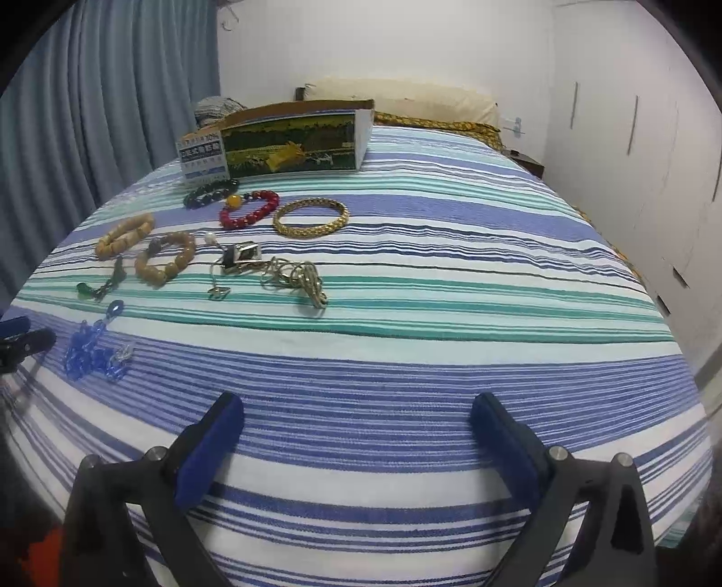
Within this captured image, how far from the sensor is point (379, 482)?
8.7 centimetres

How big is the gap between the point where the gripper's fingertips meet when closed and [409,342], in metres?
0.034

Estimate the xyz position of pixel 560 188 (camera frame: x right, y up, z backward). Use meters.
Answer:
(1.840, 1.108, -1.799)

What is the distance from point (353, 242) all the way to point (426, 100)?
232.7 centimetres

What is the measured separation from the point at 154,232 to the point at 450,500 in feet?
1.130

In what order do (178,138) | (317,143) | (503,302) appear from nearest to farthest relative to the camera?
(503,302) < (317,143) < (178,138)

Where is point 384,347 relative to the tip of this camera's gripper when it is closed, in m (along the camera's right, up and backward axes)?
(0.013, 0.019, -0.003)

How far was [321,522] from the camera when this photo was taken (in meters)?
0.076

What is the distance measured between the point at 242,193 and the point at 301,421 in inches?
11.29

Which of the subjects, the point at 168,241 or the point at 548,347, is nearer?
the point at 548,347

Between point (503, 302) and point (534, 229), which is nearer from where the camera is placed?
point (503, 302)

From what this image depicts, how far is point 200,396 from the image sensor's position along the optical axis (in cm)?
11.1

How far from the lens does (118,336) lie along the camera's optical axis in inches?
5.32

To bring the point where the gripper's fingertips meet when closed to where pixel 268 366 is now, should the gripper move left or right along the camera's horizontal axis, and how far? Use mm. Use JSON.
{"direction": "left", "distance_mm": 42}

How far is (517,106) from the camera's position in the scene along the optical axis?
170.1 cm

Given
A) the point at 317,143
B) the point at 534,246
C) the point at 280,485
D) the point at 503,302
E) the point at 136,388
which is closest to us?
the point at 280,485

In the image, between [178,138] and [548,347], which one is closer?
[548,347]

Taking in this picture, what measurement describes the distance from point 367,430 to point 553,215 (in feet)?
1.051

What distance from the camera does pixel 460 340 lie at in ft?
0.440

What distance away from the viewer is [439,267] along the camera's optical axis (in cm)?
17.8

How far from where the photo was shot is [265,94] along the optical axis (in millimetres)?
1859

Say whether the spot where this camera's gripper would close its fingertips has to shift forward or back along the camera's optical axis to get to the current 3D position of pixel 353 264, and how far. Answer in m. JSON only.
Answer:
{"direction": "forward", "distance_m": 0.052}

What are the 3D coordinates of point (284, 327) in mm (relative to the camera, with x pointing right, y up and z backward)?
(-37, -8, -142)

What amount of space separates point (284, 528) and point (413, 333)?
0.349 feet

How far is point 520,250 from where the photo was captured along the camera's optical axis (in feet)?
0.639

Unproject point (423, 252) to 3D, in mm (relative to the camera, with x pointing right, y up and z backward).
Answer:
(48, 42, -189)

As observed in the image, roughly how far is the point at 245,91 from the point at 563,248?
2852 mm
